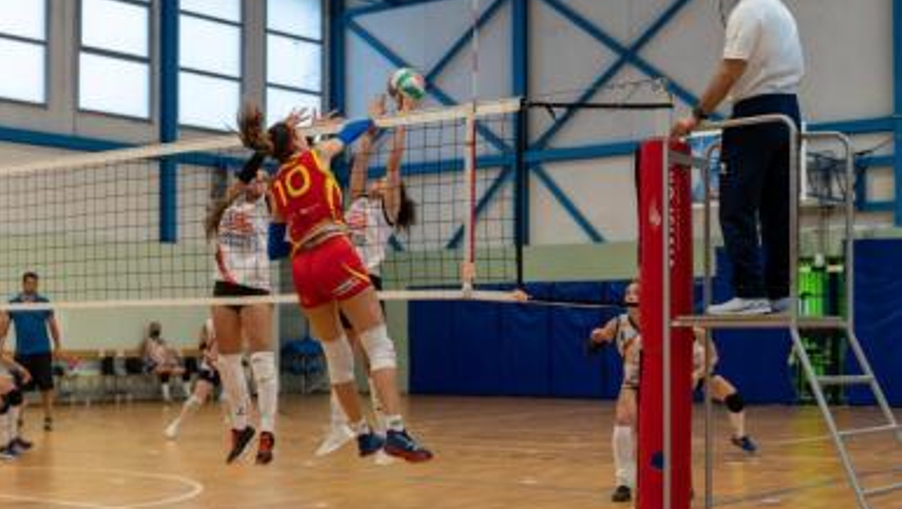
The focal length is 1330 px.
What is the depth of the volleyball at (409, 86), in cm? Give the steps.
Edge pixels: (389, 84), (425, 84)
Real span ≈ 23.1 cm
Span in pixels = 425 − 389 = 36 px
Depth = focal length × real span ÷ span in pixels = 1330 × 23.1 ÷ 36 = 853.4 cm
